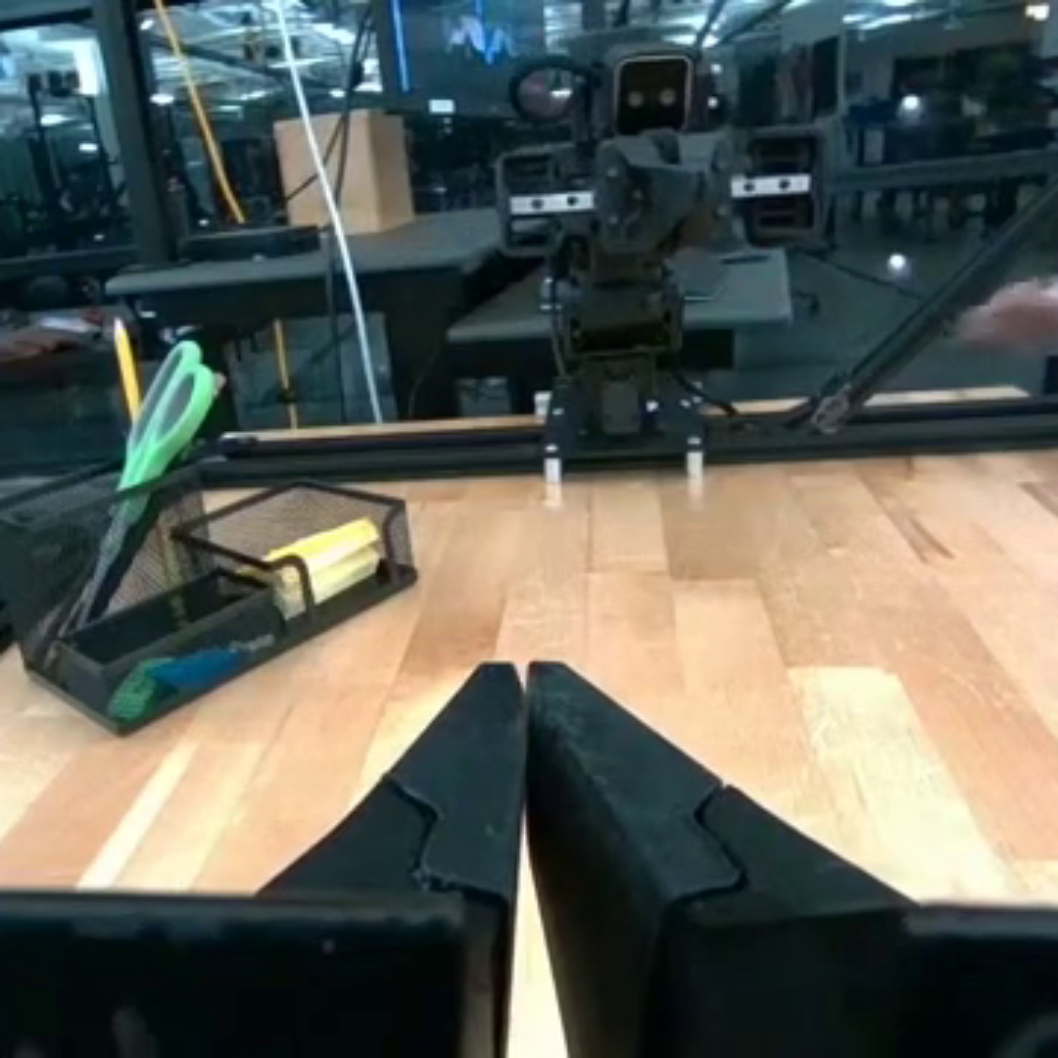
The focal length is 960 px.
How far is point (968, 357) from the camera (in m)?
0.787
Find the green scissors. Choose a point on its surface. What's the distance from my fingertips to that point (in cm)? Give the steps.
Where the fingertips would meet: at (522, 705), depth ≈ 11.0 cm
Green scissors: at (180, 395), depth ≈ 50.0 cm
Ahead = object depth − fingertip depth = 50.0 − 11.0 = 39.0 cm
Right of the fingertips ≈ -14.4 cm
Down from the fingertips ≈ -9.4 cm
Total distance = √(ahead² + right² + down²) = √(39.0² + (-14.4)² + (-9.4)²) = 42.6 cm
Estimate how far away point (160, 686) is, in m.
0.468
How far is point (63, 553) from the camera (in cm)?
48.7
